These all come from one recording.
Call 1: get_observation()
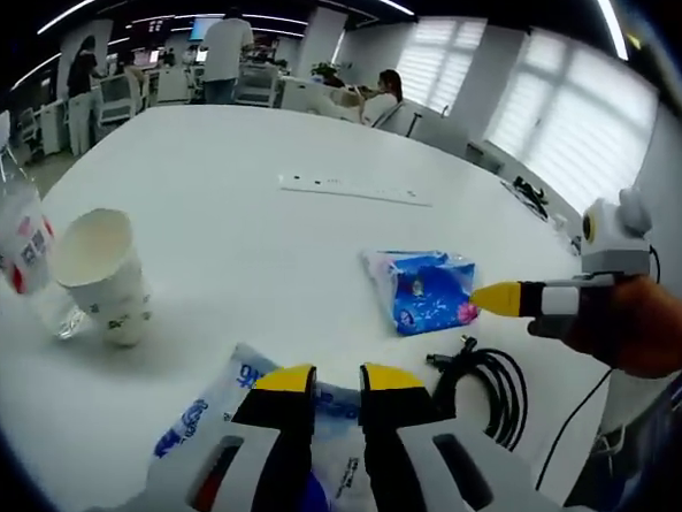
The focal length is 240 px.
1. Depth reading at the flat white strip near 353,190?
I'd say 0.394 m.
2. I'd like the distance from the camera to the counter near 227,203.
Maybe 0.275 m.
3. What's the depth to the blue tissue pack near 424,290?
0.248 m, roughly.
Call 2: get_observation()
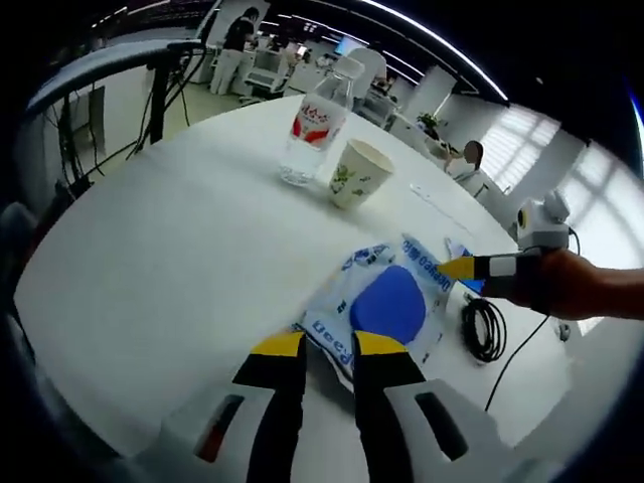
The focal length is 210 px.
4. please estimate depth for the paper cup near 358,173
Around 0.246 m.
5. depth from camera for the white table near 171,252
The depth is 0.144 m.
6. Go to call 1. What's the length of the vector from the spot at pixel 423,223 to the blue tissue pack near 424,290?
Estimated: 0.169 m.
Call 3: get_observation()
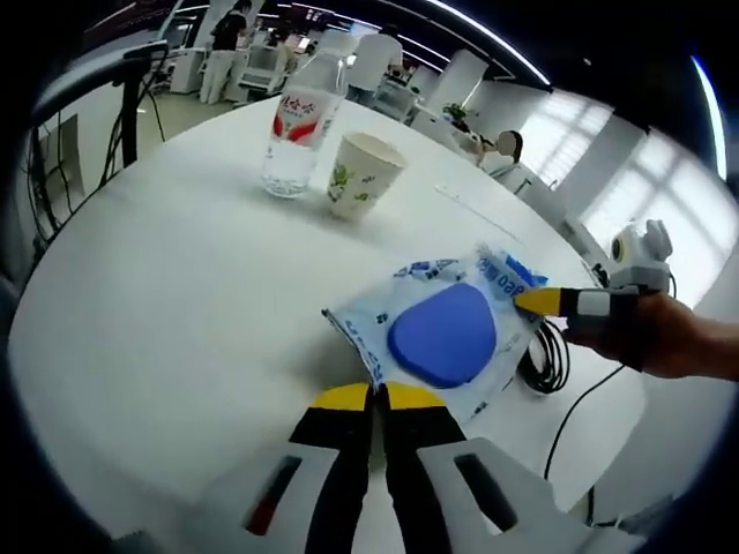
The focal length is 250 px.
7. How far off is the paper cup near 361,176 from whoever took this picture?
That's 0.215 m.
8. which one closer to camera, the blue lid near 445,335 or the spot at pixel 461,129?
The nearer one is the blue lid near 445,335.
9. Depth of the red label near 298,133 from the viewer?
Roughly 0.183 m.
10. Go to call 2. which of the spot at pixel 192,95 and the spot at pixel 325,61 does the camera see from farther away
The spot at pixel 325,61, it's more distant.
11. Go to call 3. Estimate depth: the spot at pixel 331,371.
The depth is 0.150 m.
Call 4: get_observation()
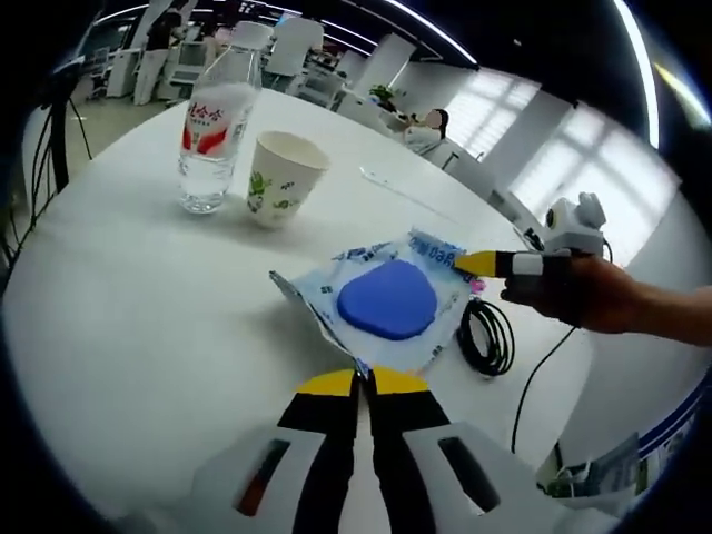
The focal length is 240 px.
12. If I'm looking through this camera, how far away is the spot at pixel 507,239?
That's 0.907 m.
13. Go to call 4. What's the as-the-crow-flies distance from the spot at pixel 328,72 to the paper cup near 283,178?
It's about 3.068 m.
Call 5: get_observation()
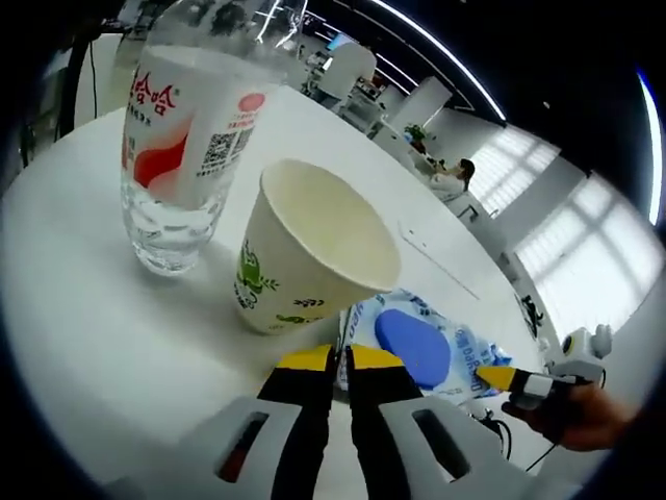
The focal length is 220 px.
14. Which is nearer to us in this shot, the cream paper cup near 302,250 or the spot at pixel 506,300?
The cream paper cup near 302,250 is closer.
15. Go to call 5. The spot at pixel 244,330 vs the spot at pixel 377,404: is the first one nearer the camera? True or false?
false
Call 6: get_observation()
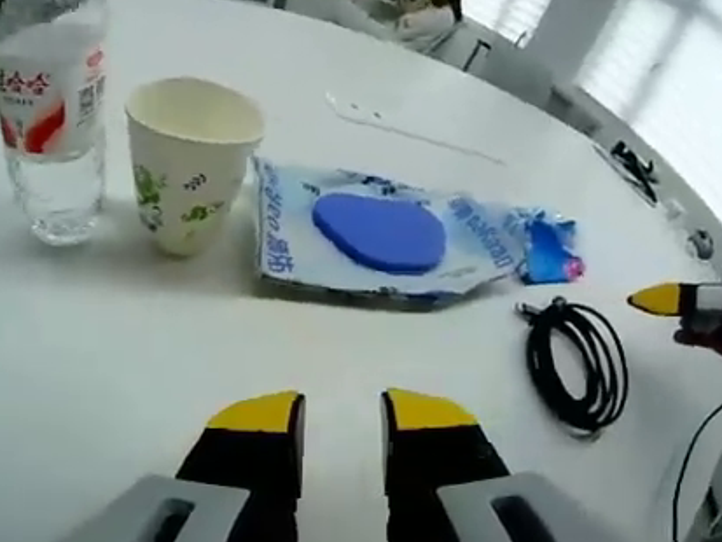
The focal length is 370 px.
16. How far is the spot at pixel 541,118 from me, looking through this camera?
Roughly 1.060 m from the viewpoint.
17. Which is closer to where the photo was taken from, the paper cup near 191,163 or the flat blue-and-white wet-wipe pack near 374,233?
The paper cup sits closer.
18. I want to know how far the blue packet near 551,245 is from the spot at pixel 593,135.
Somewhere around 2.605 m.
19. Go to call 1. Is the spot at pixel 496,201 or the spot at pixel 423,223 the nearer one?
It's the spot at pixel 423,223.
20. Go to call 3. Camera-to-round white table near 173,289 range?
Around 0.127 m.
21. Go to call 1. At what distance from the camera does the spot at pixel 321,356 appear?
The depth is 0.175 m.
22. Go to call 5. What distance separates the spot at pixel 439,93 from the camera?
That's 4.372 m.
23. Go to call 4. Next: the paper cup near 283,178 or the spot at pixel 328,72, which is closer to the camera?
The paper cup near 283,178, by the look of it.
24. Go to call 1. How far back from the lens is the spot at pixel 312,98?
I'd estimate 2.538 m.
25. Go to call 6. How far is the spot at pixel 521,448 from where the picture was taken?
Somewhere near 0.200 m.
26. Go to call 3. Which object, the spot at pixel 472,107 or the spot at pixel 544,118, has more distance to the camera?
The spot at pixel 472,107, I'd say.
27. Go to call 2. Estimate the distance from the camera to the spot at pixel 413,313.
0.207 m, roughly.
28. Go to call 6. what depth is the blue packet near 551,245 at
That's 0.369 m.
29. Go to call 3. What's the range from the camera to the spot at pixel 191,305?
Around 0.129 m.
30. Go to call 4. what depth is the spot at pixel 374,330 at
Around 0.166 m.
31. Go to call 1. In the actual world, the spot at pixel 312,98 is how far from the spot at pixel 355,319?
Around 3.090 m, point to point.
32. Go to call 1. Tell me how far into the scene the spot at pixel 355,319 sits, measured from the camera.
Close to 0.210 m.
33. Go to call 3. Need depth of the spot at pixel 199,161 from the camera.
Somewhere near 0.216 m.
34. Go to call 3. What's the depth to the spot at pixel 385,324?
The camera is 0.159 m from the spot at pixel 385,324.
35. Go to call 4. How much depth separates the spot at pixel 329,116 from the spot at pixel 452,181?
Depth difference is 0.303 m.
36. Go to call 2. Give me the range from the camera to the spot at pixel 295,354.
The spot at pixel 295,354 sits about 0.086 m away.
